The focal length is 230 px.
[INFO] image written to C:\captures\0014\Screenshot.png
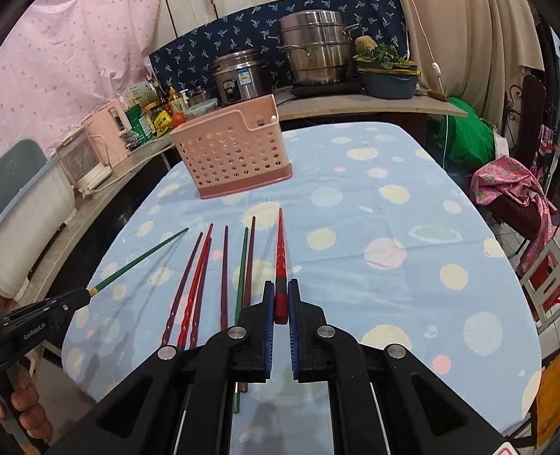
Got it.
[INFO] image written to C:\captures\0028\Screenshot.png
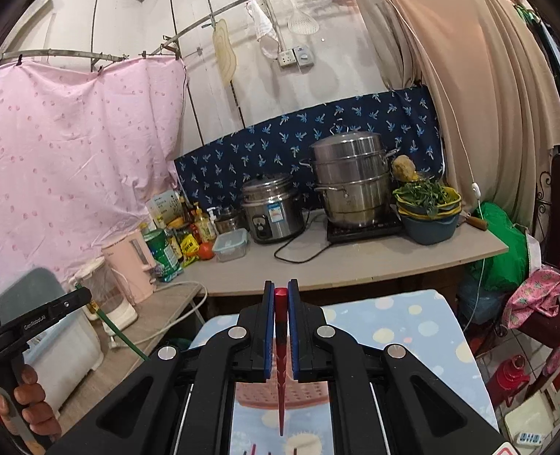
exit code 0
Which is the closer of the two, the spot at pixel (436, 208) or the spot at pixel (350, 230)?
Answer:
The spot at pixel (436, 208).
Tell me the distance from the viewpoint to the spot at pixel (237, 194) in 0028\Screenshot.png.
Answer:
125.8 centimeters.
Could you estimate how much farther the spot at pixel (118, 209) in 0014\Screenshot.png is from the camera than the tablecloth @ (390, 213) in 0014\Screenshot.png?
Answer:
36.4 centimeters.
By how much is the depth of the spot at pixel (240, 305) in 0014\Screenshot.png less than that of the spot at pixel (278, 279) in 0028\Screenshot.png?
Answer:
47.1 centimeters.
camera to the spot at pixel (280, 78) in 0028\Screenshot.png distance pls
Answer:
103.6 centimeters.
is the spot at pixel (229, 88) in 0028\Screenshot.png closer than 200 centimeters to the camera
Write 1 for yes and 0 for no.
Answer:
1
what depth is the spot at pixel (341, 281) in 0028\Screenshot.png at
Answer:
60.5 centimeters.
